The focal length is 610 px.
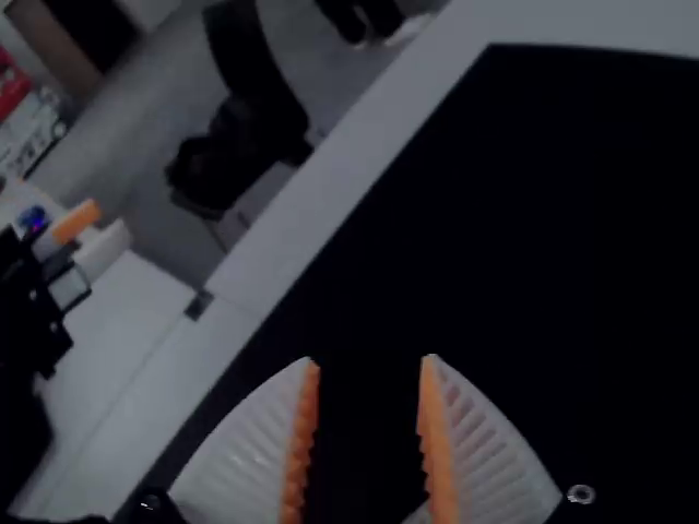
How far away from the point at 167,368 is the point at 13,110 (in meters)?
3.118

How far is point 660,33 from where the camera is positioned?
0.692 metres

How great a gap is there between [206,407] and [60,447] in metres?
0.335

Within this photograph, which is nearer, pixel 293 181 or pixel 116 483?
pixel 116 483

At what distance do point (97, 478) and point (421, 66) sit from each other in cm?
82.8

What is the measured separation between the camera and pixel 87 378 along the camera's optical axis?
894 millimetres

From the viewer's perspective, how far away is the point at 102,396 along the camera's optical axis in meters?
0.836

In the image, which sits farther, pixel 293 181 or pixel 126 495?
pixel 293 181

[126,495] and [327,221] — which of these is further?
[327,221]

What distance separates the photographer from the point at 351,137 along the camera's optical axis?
3.062 feet

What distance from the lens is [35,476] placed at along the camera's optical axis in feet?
2.623

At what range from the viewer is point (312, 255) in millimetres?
783

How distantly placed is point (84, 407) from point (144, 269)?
0.940ft

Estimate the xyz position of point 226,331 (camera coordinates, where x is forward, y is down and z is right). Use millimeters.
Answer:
(772, 76, -171)

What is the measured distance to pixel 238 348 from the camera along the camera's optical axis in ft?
2.414

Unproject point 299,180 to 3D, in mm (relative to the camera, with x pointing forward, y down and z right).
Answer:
(928, -143, -89)

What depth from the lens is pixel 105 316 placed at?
99.4cm

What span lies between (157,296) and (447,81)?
22.54 inches

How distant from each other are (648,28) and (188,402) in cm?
82.2

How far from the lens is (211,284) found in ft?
2.858

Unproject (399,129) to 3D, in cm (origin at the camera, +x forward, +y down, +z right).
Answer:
(87.4, -21.3, 6.1)
